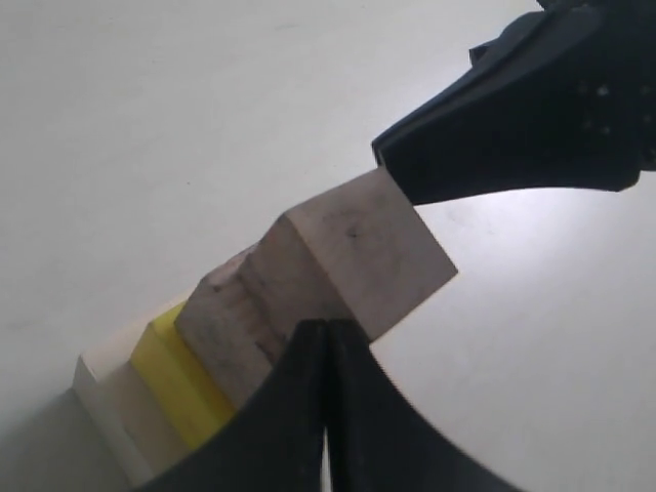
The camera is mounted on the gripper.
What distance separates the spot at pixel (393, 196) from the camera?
Somewhere near 5.8in.
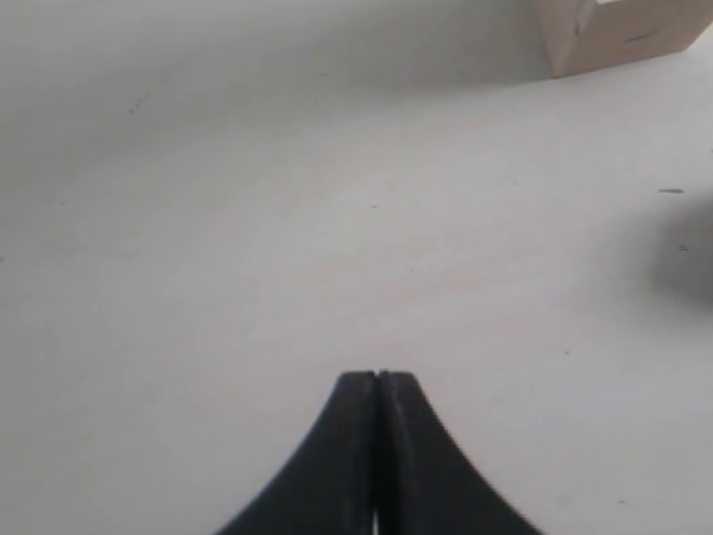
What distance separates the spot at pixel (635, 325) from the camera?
Somewhere near 13.9in.
